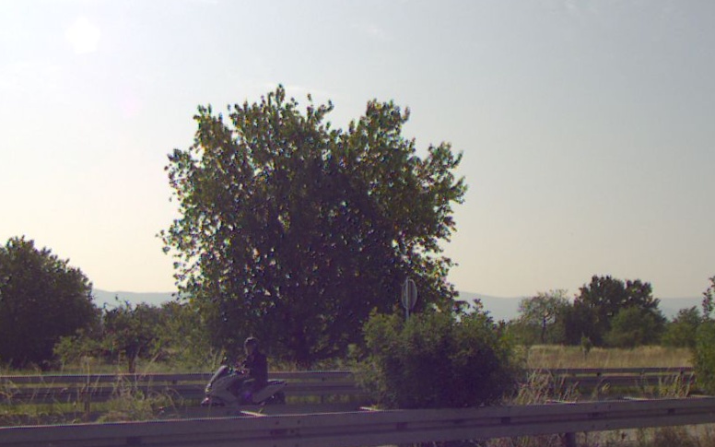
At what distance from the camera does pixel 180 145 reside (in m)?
35.1

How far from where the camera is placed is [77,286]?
64628 mm

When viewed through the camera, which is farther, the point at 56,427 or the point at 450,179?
the point at 450,179

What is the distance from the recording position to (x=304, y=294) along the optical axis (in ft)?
102

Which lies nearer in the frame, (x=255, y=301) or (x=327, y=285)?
(x=327, y=285)

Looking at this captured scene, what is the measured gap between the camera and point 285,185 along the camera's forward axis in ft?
108

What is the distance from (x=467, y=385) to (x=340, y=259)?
22.5 meters

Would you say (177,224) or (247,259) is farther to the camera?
(177,224)

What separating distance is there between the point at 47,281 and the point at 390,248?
120ft

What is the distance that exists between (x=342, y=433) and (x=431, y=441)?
1.40 meters

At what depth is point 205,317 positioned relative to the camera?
31367mm

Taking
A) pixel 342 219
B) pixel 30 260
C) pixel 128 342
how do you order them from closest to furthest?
pixel 342 219, pixel 128 342, pixel 30 260

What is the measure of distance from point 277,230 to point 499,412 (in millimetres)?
22683

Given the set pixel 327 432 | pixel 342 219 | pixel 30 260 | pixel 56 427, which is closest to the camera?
pixel 56 427

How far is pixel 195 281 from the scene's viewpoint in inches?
1273

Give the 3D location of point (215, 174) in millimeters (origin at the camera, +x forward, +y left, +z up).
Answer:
(31409, 4975, 1641)

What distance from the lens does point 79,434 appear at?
6.29m

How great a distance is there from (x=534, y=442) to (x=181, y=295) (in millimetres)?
22364

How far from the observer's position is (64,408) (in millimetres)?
6935

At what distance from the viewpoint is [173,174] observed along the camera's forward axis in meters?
35.6

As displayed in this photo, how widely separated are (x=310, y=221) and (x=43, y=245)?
4001 centimetres

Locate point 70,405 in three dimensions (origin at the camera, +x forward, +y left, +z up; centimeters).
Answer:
(694, 229, -139)

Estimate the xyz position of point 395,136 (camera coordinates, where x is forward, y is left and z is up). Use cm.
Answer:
(3407, -128, 298)
